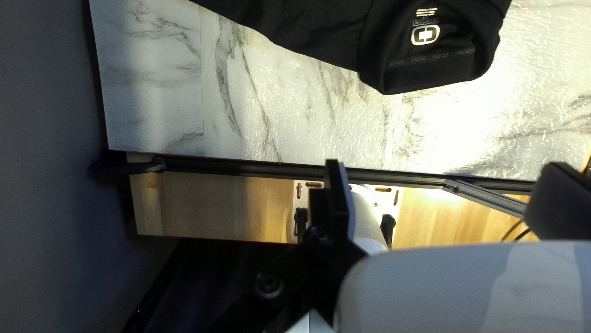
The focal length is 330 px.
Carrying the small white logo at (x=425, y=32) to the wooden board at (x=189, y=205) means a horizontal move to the left in the frame.
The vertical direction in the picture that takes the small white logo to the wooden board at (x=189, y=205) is down.
